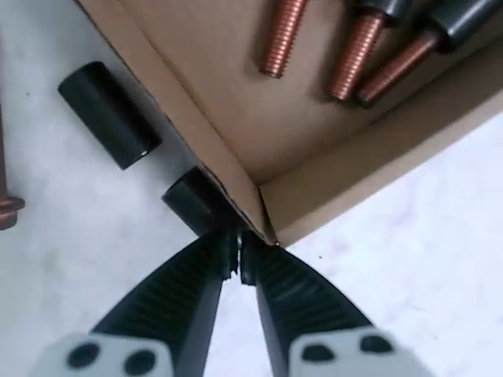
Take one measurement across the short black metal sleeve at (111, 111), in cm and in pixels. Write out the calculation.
Actual span ~ 1.8 cm
Opposite edges: (89, 129), (129, 98)
Span in pixels = sqrt((129 - 89)**2 + (129 - 98)**2) = 51 px
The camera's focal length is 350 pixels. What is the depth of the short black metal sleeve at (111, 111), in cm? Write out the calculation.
Depth = focal length * actual span / span in pixels = 350 * 1.8 / 51 = 12.4 cm
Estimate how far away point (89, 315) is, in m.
0.158
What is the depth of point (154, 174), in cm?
14.6
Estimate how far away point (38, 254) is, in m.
0.151
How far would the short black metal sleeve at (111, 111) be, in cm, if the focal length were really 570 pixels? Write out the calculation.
Depth = focal length * actual span / span in pixels = 570 * 1.8 / 51 = 20.1 cm
